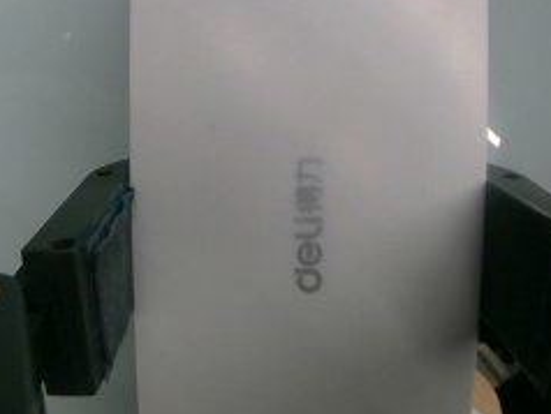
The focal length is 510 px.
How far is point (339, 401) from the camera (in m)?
0.090
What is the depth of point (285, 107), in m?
0.088
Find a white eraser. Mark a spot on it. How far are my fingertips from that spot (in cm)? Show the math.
Where the fingertips would meet: pixel (300, 209), depth ~ 11.2 cm
White eraser: pixel (306, 72), depth ~ 8.8 cm
Ahead = object depth - fingertip depth = 8.8 - 11.2 = -2.4 cm
Right of the fingertips ~ -0.1 cm
Down from the fingertips ~ -2.5 cm
Distance = sqrt(ahead**2 + right**2 + down**2) = sqrt((-2.4)**2 + (-0.1)**2 + (-2.5)**2) = 3.5 cm
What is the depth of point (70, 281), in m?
0.068
